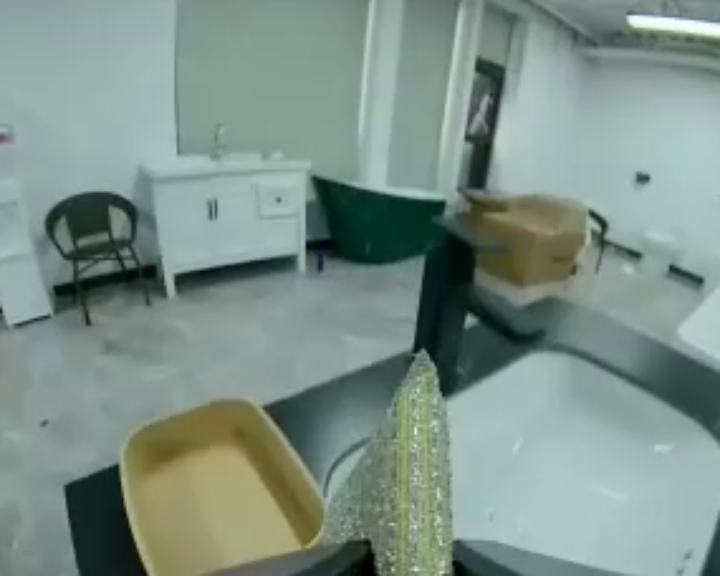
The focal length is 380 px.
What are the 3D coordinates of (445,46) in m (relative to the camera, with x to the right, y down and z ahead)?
(0.798, -2.457, 3.577)

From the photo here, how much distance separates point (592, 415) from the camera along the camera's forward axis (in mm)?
453

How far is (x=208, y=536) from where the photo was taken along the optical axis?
9.04 inches

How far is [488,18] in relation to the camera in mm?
3733

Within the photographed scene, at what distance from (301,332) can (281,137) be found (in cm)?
176.8

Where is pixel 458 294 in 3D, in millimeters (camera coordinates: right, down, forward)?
(102, 5, 389)

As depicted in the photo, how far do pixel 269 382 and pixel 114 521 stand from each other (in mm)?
1443

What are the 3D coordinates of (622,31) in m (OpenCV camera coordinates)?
(3.150, -3.417, 3.854)

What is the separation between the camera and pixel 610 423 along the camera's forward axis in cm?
43.5

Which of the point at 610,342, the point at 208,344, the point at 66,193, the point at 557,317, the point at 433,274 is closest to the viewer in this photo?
the point at 433,274

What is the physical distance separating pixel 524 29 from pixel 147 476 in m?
5.148

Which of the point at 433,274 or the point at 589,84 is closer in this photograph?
the point at 433,274

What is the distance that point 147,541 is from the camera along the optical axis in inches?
7.48

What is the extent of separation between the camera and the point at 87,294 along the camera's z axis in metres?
2.372

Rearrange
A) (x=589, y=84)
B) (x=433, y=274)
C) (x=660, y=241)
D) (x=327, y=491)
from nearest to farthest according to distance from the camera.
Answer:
(x=327, y=491) < (x=433, y=274) < (x=660, y=241) < (x=589, y=84)

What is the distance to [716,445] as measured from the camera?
1.056ft

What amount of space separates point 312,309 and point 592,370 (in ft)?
6.345

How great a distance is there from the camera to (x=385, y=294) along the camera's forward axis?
2.572 metres

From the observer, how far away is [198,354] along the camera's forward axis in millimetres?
1814

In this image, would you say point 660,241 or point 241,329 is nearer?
point 241,329

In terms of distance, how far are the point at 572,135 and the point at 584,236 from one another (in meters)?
2.466

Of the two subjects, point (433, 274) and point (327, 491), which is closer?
point (327, 491)

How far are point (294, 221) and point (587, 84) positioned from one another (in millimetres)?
4381
